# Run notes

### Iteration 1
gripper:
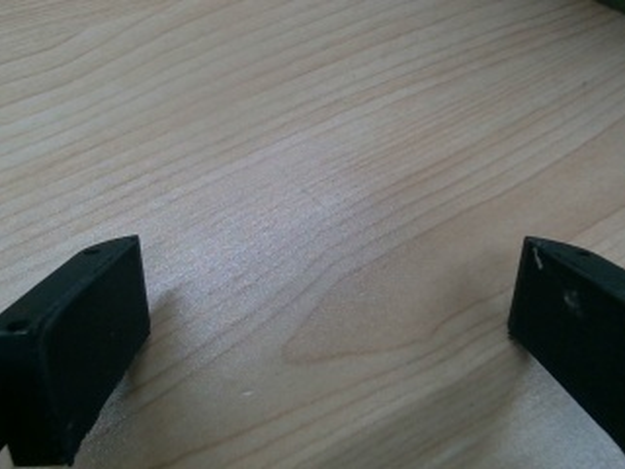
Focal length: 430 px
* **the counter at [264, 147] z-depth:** 12.4 cm
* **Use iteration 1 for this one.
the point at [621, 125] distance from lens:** 13.6 cm

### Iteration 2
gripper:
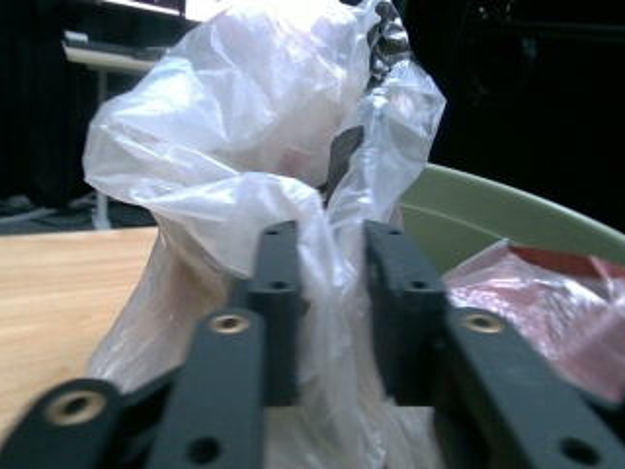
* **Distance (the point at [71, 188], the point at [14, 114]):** 35.7 cm
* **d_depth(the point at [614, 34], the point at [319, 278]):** 97.7 cm
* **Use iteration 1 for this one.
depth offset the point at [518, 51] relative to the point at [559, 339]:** 6.9 cm
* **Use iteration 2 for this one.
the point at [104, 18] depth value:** 160.7 cm
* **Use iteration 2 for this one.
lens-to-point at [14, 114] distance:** 163.6 cm
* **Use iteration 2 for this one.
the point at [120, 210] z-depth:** 191.4 cm
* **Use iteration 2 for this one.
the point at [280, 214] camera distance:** 12.3 cm
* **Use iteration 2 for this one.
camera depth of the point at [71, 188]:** 179.0 cm
